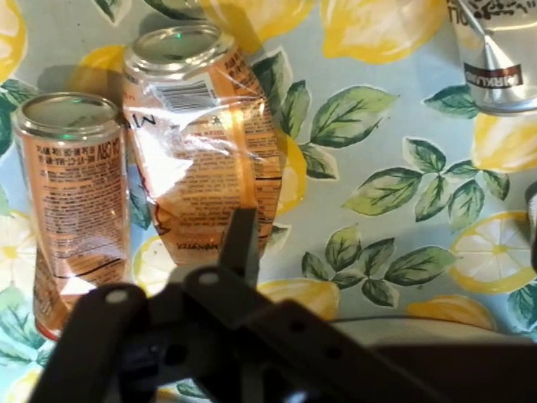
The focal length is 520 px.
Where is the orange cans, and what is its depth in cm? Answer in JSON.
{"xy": [193, 158], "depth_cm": 29.0}
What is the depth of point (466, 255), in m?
0.375
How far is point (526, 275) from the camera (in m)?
0.384
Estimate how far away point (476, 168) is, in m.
0.342
